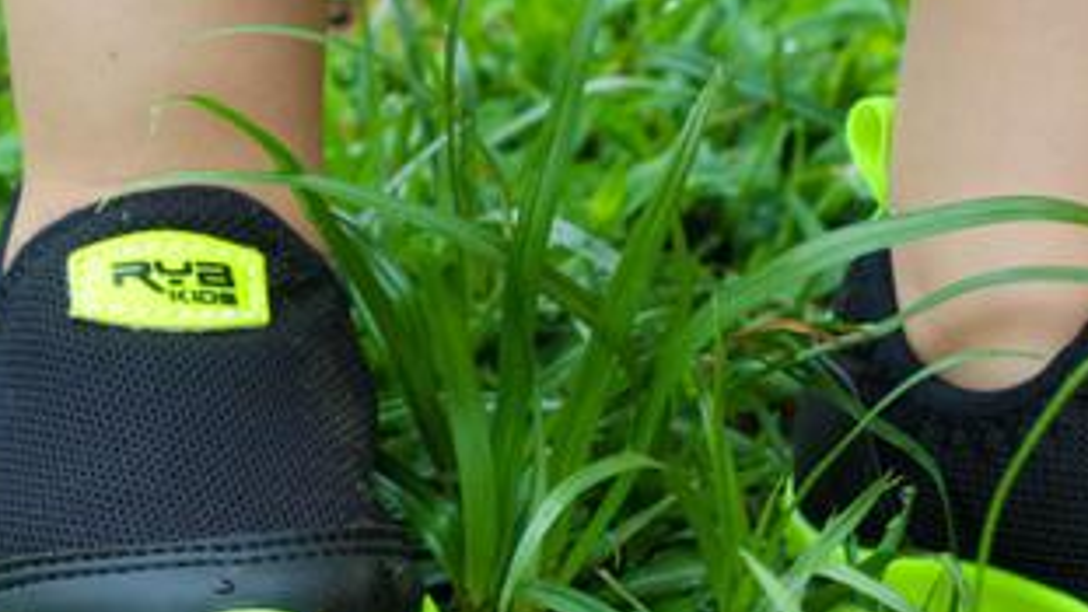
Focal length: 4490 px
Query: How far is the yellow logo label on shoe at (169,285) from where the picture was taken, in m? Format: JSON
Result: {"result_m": 0.687}
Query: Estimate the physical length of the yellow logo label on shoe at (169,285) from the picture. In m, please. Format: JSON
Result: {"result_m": 0.031}
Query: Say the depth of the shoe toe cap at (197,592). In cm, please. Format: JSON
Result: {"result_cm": 64.9}
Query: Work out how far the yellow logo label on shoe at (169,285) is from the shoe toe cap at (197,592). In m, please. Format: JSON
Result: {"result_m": 0.060}
